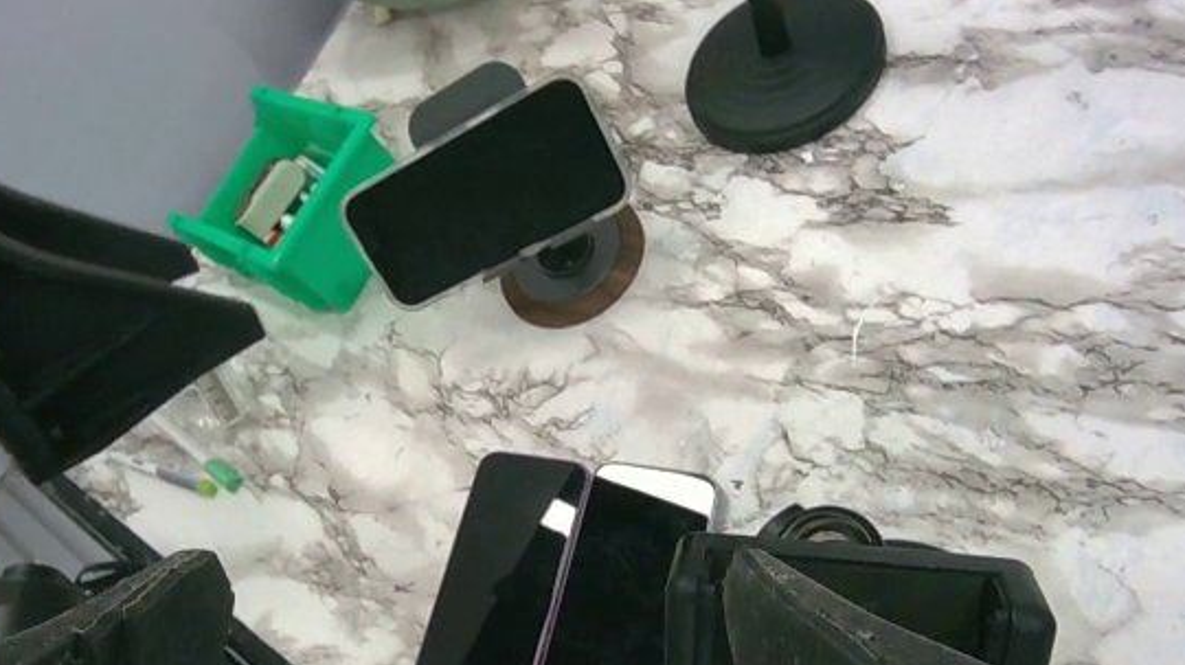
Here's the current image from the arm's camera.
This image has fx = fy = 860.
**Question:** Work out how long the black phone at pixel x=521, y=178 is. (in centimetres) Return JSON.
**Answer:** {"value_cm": 14.6}

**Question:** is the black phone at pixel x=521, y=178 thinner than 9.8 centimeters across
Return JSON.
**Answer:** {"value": true}

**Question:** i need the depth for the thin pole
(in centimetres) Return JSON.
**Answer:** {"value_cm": 48.1}

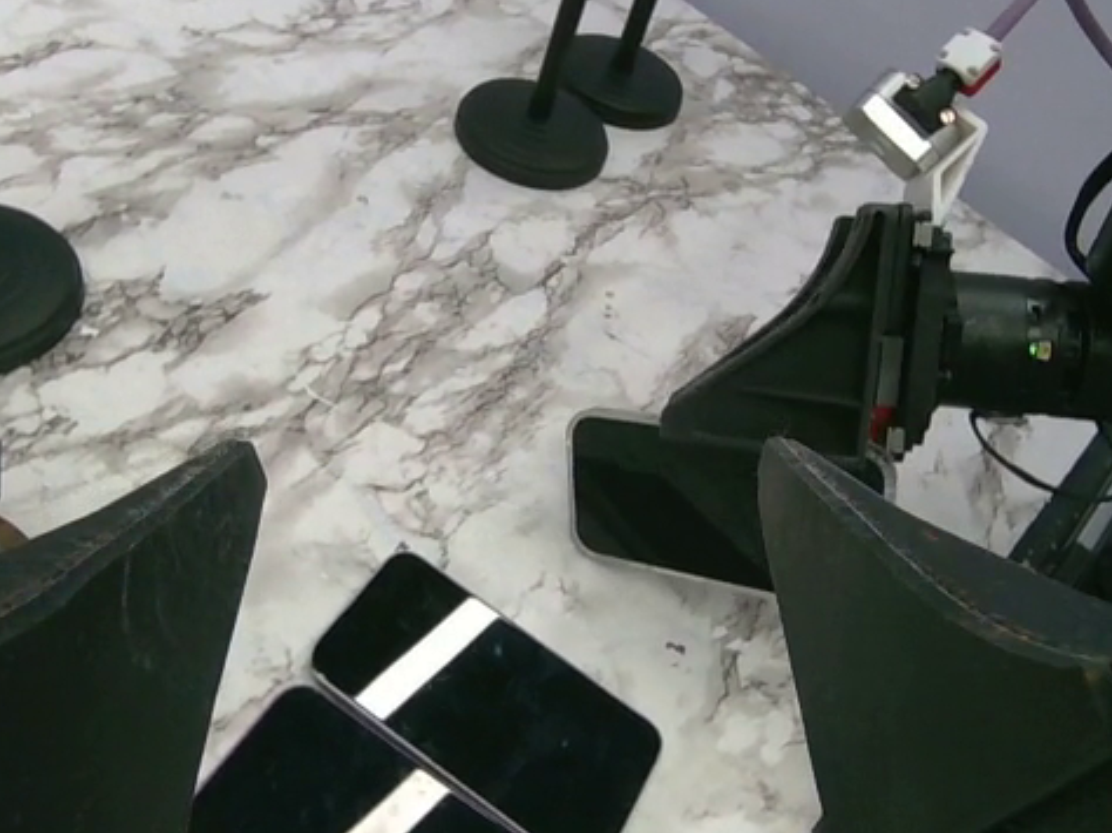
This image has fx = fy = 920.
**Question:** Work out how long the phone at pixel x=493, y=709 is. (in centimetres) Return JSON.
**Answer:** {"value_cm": 14.2}

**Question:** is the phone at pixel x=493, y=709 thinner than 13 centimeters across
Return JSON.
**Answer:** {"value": true}

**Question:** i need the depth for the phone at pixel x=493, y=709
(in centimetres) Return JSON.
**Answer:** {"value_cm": 38.3}

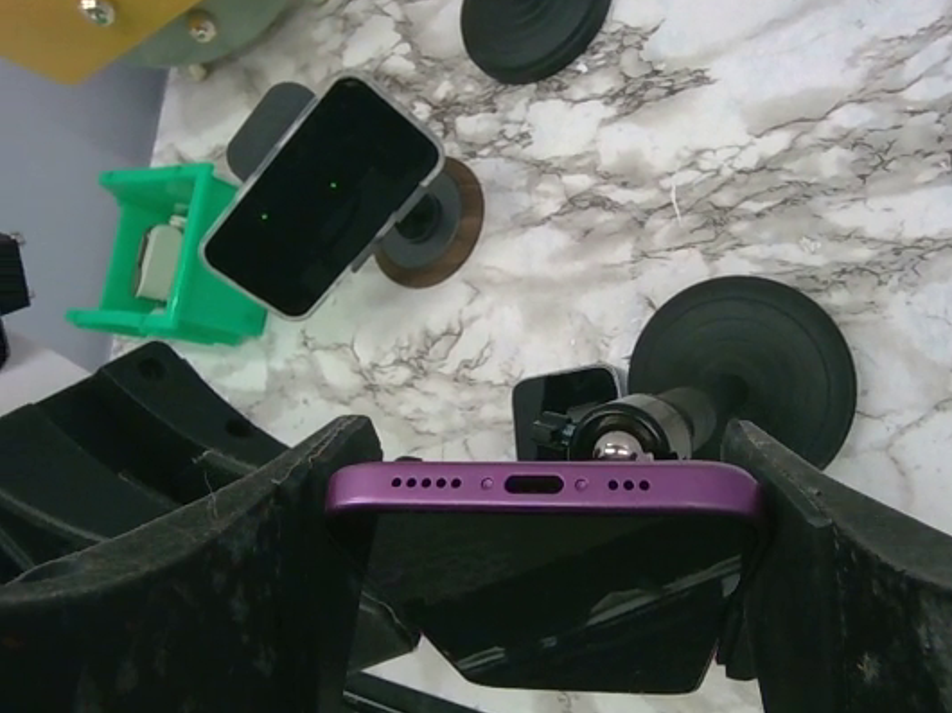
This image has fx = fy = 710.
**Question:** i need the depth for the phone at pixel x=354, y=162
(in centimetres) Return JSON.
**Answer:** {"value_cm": 39.8}

